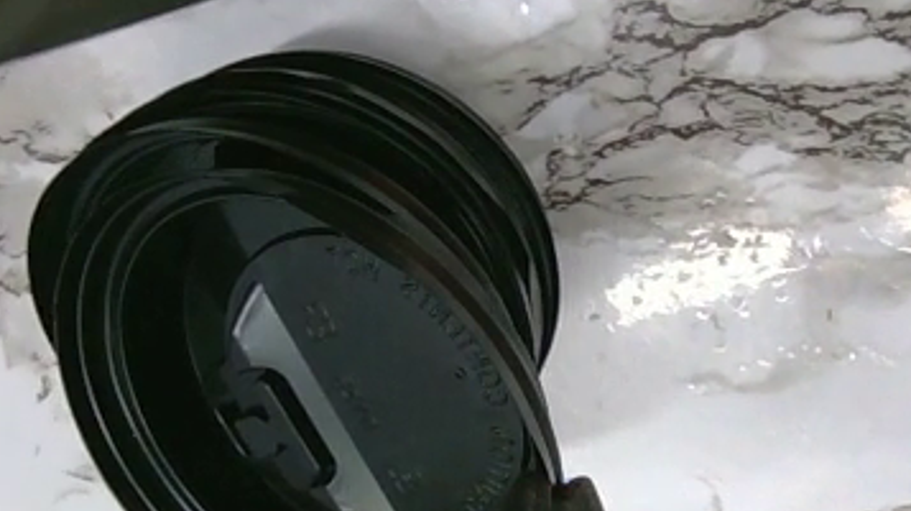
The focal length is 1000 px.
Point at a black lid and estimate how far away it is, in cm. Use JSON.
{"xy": [294, 266], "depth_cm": 17.4}
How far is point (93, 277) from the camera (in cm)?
17.2
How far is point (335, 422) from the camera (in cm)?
18.6
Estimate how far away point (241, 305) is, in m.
0.18
